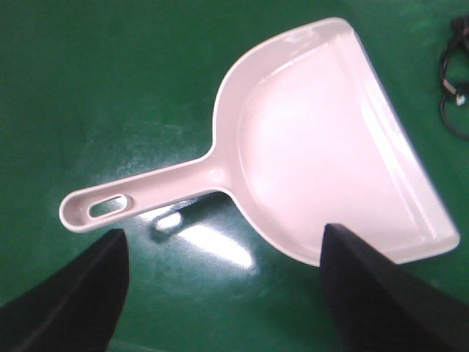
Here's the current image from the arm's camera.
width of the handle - 28 mm
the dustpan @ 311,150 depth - 349 mm
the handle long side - 126 mm
